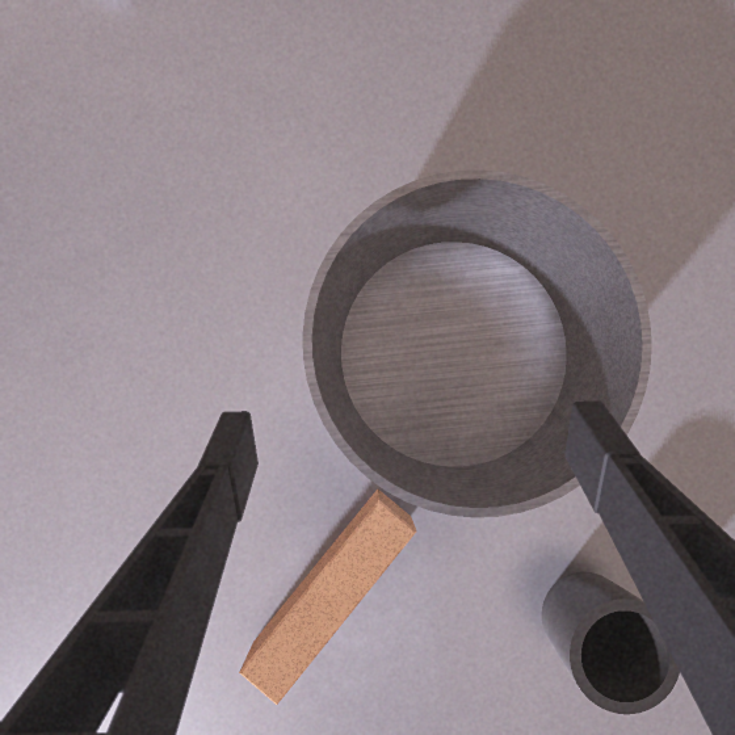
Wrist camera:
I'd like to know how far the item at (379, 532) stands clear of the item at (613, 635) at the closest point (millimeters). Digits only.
63
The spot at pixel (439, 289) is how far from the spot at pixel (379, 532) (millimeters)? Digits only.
99
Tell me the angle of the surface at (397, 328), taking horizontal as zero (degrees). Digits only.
0
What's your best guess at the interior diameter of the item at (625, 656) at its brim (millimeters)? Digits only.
31
